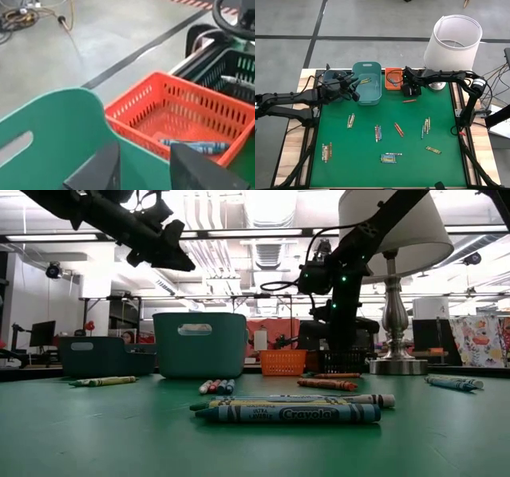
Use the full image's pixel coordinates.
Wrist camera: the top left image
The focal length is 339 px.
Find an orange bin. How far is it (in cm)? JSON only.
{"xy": [180, 116], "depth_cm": 45.7}
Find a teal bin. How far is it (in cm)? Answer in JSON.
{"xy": [4, 172], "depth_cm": 31.5}
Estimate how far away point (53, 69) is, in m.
2.258
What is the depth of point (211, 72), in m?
0.473
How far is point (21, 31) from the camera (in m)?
2.775
